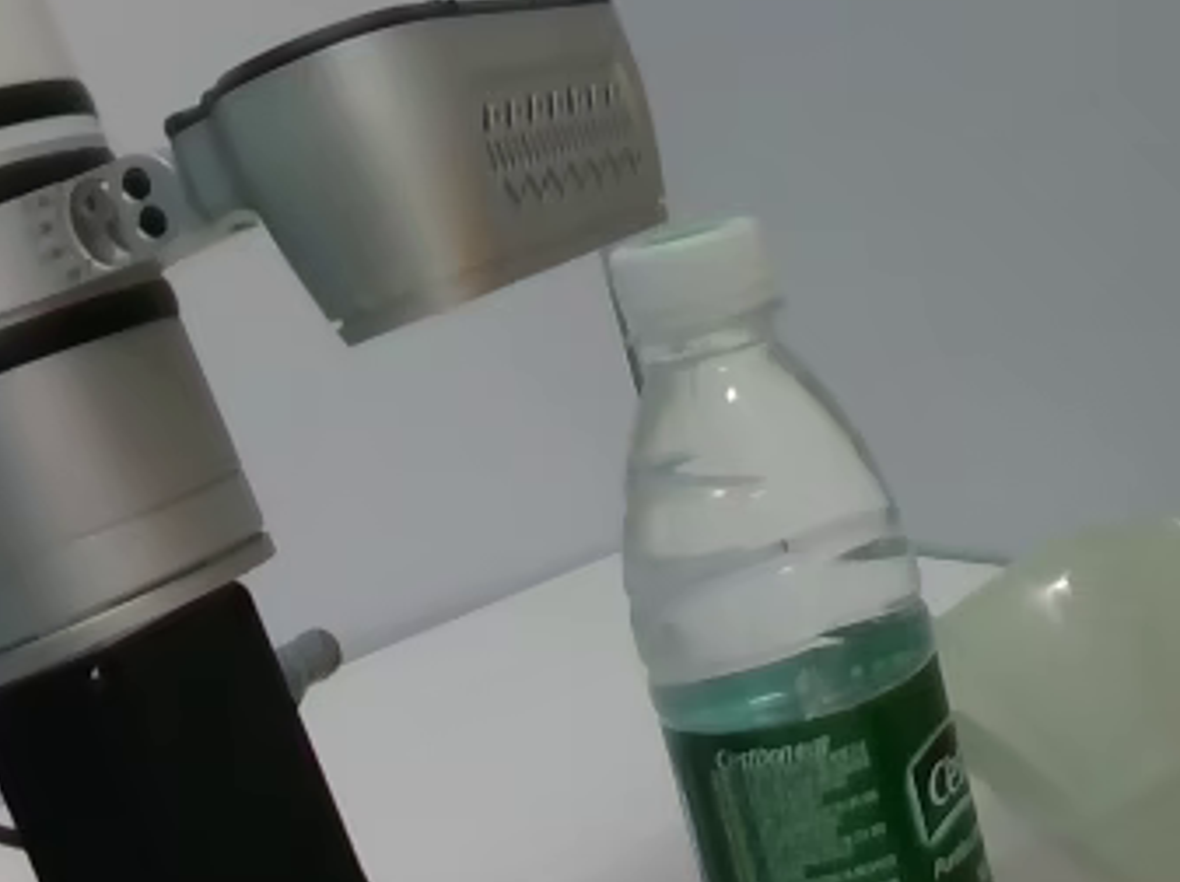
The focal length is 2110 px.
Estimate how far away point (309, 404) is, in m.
0.890
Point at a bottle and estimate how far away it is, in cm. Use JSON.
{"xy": [782, 624], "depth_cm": 41.5}
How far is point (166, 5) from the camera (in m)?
0.864
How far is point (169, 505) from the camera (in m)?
0.341
